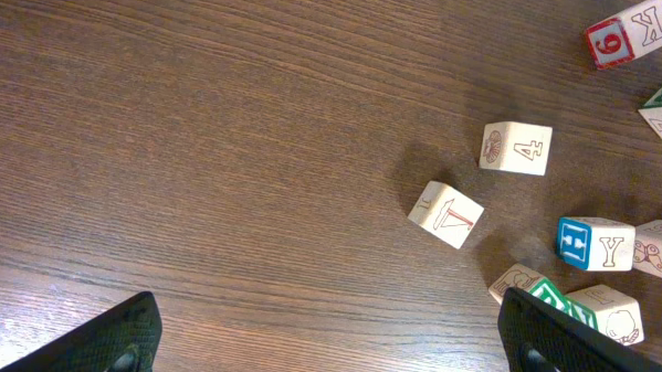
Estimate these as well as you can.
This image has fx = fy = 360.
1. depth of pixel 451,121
245 mm
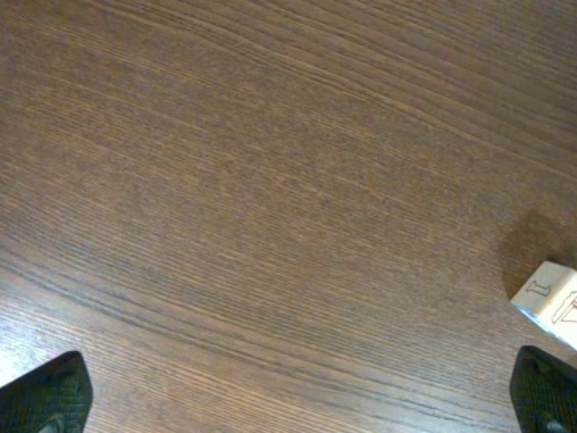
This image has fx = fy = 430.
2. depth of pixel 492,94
232 mm
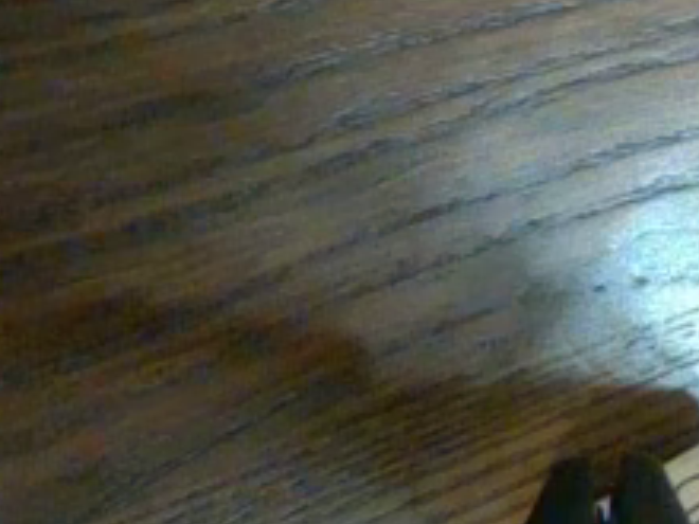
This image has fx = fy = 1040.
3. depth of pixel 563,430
114 mm
